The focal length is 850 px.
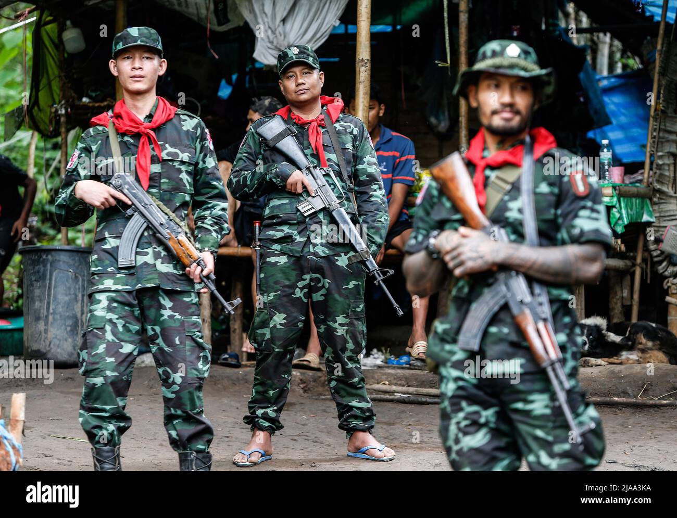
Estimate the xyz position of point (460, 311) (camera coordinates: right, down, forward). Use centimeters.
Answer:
(43, 18, 303)

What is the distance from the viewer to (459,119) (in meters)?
9.38

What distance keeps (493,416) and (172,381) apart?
178 centimetres

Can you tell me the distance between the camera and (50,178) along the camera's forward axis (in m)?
16.5

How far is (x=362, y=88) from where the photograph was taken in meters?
6.58

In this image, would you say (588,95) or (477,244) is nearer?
(477,244)

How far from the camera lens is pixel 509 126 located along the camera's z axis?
296 cm

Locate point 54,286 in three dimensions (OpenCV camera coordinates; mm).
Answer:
(-2568, 245, 7699)

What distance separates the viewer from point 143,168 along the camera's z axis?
421 cm

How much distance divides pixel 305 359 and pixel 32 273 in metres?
2.61

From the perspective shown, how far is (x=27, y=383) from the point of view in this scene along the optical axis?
295 inches

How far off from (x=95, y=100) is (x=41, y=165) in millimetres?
8765

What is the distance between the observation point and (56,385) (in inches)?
291

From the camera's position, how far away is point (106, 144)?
430 centimetres

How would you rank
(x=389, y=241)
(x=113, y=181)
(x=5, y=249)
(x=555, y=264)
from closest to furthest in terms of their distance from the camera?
(x=555, y=264) < (x=113, y=181) < (x=389, y=241) < (x=5, y=249)

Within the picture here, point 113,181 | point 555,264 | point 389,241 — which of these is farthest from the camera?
point 389,241

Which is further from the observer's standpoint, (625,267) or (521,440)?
(625,267)

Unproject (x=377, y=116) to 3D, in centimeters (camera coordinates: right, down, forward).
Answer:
(35, -126, 750)

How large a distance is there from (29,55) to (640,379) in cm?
1312

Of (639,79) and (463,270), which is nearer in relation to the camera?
(463,270)

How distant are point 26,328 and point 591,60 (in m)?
10.6

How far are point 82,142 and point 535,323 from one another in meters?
2.60

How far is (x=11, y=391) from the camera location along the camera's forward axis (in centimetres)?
729
